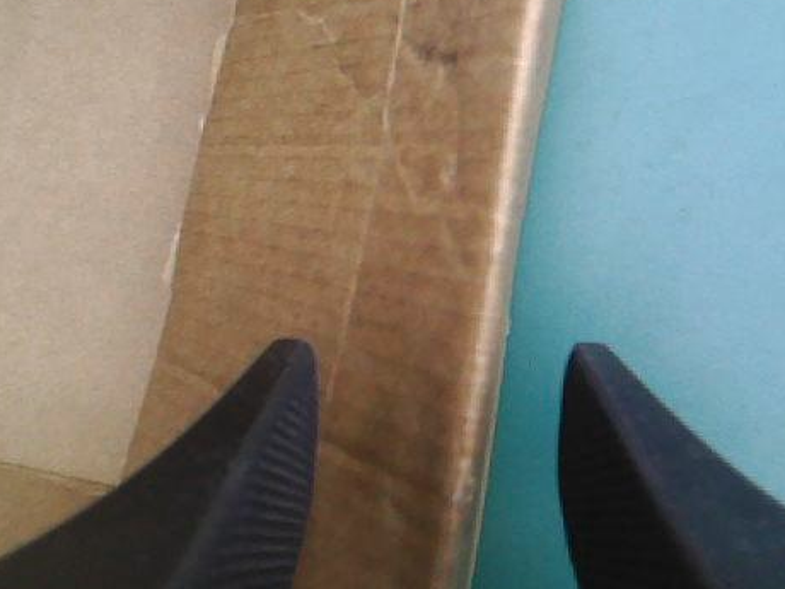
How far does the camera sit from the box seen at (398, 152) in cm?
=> 13.6 cm
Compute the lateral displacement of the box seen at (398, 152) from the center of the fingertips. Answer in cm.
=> Left by 0.6 cm
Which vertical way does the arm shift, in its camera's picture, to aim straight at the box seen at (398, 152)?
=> Up
